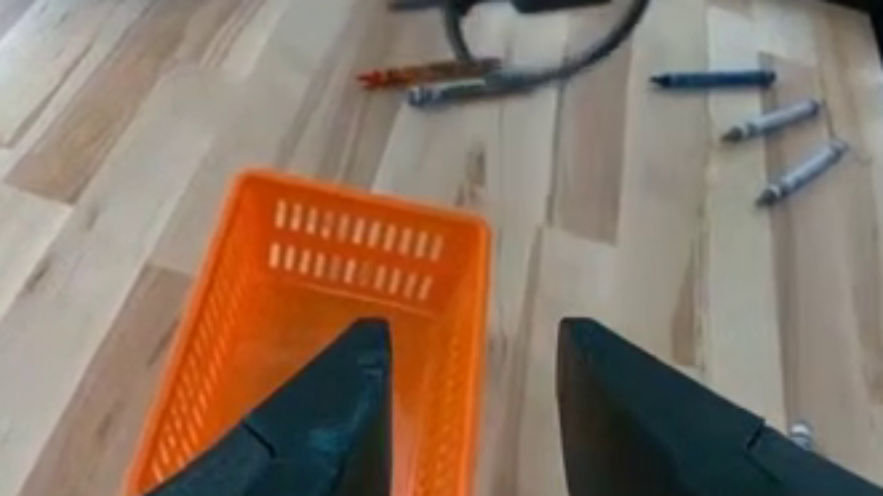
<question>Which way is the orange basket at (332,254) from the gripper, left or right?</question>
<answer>left</answer>
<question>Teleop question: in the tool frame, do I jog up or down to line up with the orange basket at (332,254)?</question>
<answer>down</answer>
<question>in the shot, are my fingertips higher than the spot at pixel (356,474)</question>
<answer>yes</answer>
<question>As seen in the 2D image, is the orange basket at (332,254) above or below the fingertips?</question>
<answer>above</answer>
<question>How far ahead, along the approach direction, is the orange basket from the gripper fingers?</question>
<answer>26.7 centimetres</answer>
